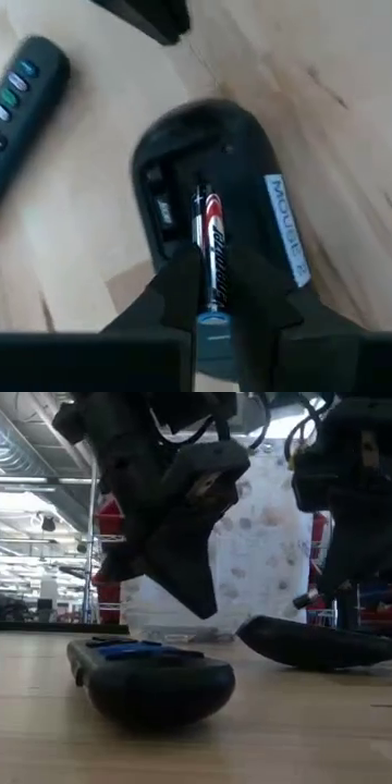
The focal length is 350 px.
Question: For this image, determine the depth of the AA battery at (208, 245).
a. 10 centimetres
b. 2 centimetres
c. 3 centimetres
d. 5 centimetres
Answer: a.

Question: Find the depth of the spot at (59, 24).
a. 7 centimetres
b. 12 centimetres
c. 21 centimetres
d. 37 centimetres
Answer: c.

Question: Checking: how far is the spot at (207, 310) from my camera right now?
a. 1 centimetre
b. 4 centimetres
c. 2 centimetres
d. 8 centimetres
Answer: d.

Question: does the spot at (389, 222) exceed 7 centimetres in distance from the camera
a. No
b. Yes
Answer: b.

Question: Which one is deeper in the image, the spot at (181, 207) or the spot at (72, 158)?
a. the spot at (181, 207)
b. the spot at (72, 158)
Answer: b.

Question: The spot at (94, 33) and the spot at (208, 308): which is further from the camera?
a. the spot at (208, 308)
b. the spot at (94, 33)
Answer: b.

